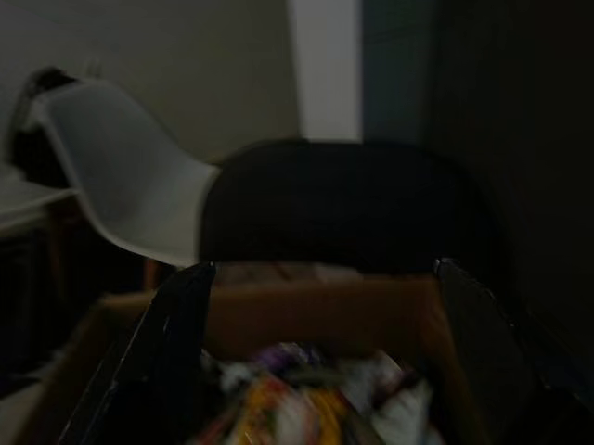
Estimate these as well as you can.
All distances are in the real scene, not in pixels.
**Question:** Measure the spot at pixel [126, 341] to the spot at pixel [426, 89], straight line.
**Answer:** about 52.3 centimetres

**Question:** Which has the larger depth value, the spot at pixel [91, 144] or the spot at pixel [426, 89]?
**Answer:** the spot at pixel [91, 144]

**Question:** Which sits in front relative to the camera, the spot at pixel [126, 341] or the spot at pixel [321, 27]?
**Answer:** the spot at pixel [126, 341]

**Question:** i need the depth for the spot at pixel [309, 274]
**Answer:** about 52.7 centimetres

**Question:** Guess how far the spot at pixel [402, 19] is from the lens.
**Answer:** about 45.2 centimetres

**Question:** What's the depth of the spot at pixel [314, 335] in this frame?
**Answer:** about 50.7 centimetres

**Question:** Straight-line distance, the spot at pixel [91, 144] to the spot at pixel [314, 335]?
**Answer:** about 71.9 centimetres

